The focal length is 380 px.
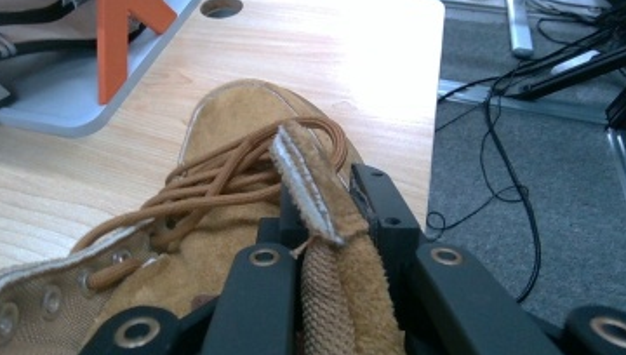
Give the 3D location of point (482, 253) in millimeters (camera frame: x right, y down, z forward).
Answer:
(424, 189, 962)

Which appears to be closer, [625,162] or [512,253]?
[512,253]

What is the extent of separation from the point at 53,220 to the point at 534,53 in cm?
160.7

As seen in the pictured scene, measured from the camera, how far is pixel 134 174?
287mm

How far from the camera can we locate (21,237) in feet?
0.833

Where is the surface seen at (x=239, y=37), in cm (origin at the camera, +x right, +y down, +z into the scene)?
(-7.9, -14.9, 39.6)

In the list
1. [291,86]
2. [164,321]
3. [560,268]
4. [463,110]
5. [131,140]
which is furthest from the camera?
[463,110]

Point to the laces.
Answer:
[219, 178]

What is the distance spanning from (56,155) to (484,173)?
1069mm

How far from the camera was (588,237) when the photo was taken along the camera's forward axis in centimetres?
98.7

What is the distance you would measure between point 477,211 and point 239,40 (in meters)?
0.856

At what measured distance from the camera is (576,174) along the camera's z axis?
3.608 ft

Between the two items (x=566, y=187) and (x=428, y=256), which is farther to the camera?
(x=566, y=187)

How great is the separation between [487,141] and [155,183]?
1.106 m

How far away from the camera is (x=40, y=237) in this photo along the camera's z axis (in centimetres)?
25.4

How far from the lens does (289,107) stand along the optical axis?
0.256m

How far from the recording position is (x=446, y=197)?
105.7 cm

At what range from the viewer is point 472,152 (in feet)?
3.760
